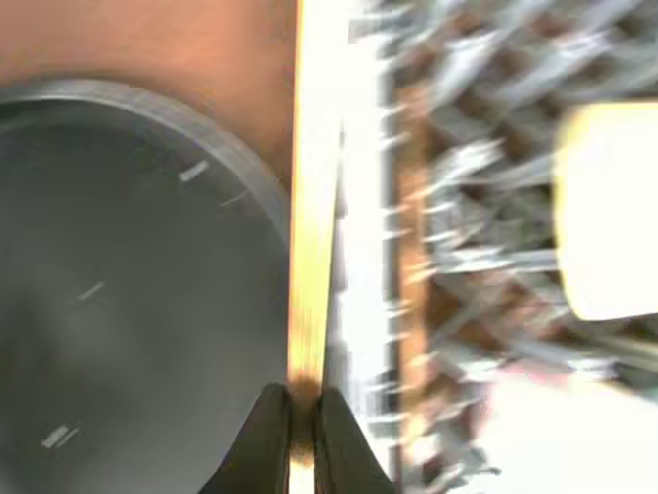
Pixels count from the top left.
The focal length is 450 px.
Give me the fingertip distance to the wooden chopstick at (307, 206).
~4.5 centimeters

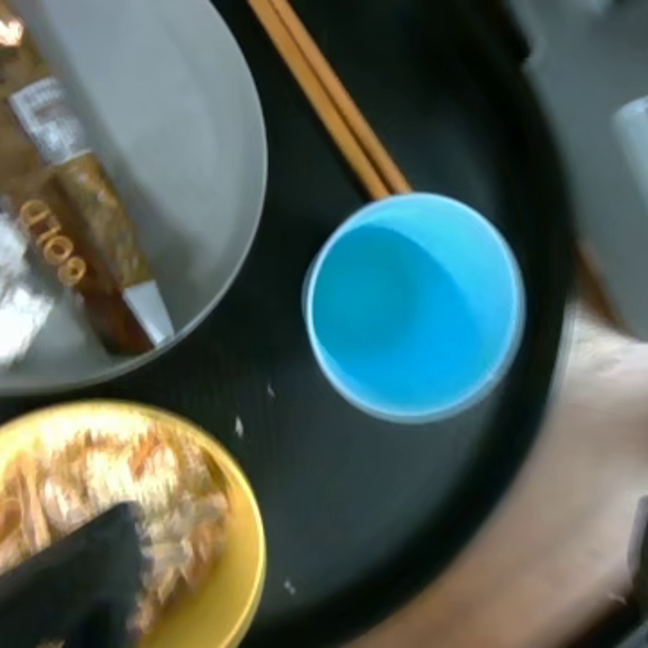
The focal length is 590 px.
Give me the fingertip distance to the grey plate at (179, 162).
~20.8 centimeters

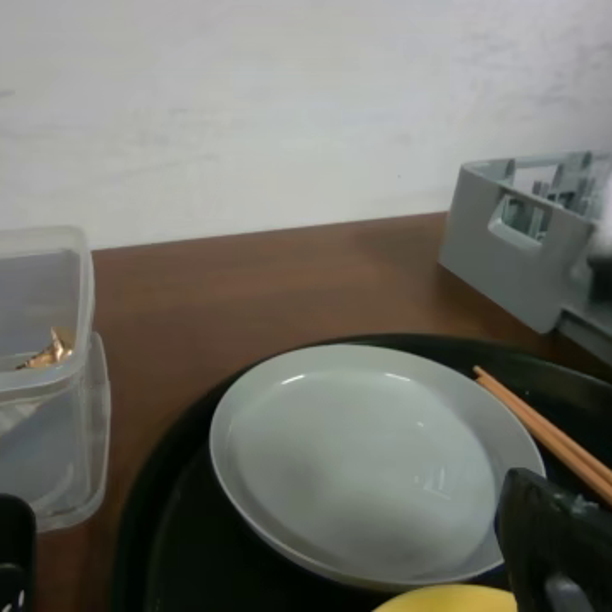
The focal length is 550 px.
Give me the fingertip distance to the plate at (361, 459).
~25.6 centimeters

